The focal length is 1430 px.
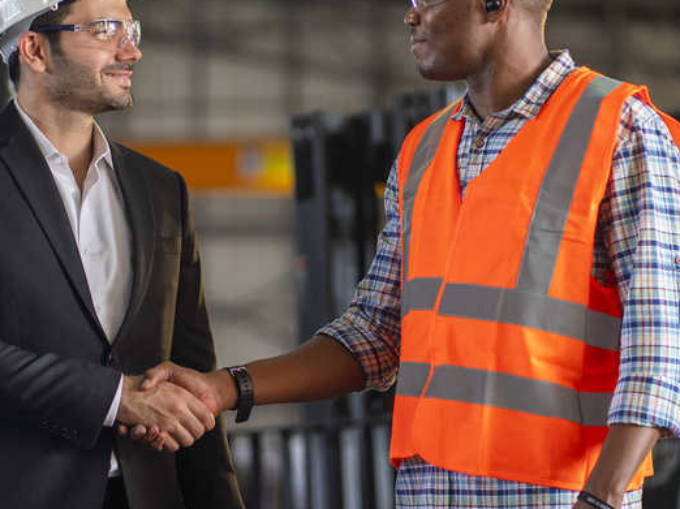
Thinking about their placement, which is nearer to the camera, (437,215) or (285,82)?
(437,215)

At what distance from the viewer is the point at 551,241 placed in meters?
2.70

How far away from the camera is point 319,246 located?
18.9 ft

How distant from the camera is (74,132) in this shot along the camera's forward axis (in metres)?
3.25

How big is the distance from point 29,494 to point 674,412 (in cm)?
128

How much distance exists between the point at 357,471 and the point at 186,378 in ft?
8.43

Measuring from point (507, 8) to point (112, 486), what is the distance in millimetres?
1297

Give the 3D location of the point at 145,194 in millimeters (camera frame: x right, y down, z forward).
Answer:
(-436, -134, 3201)

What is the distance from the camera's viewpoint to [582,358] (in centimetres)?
270

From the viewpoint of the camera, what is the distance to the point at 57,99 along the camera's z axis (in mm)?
3243

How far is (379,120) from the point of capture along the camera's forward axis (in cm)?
572

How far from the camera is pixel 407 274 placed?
299 centimetres

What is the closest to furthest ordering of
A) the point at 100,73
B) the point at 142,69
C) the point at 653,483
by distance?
1. the point at 100,73
2. the point at 653,483
3. the point at 142,69

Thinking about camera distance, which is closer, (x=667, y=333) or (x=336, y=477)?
(x=667, y=333)

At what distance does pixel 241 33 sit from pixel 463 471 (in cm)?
2715

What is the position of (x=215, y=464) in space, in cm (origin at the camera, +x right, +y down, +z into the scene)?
(-28, 47, 325)

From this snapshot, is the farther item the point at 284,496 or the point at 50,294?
the point at 284,496

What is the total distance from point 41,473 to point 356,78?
87.0 ft

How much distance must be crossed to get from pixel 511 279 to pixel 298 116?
3126 millimetres

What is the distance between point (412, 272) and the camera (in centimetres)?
295

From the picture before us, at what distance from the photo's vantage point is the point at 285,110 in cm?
2920

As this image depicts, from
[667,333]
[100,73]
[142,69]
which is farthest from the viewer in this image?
[142,69]

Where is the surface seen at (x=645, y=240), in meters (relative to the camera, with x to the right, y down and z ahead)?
(0.57, -0.03, 2.66)
